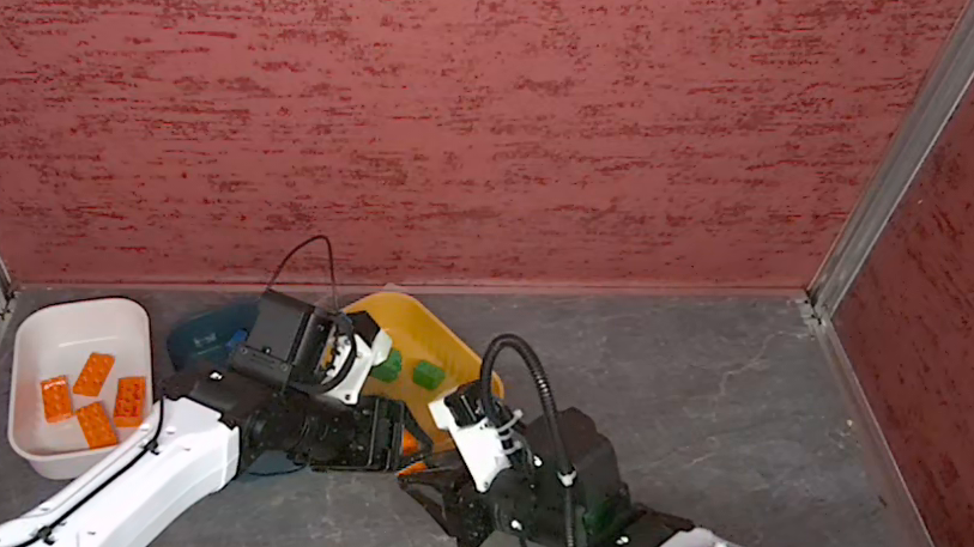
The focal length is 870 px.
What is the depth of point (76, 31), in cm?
96.6
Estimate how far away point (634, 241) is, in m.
1.202
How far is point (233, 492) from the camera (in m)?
1.033
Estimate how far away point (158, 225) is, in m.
1.189
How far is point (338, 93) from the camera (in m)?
1.017
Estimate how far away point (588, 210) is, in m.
1.155
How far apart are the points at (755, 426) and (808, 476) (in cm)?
8.8
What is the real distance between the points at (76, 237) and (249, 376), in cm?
63.7
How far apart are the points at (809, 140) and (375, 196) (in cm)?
54.3
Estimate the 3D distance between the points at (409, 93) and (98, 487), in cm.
65.9
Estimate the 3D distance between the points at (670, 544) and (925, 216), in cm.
68.9
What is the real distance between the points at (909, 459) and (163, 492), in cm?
97.2
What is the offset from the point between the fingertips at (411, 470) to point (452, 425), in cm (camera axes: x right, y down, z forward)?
3.2, -5.1, -9.5
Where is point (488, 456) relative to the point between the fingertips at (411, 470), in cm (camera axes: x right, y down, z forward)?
6.4, -2.3, -9.1
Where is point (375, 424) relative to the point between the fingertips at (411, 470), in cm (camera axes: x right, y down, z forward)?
-3.6, -5.3, -10.6
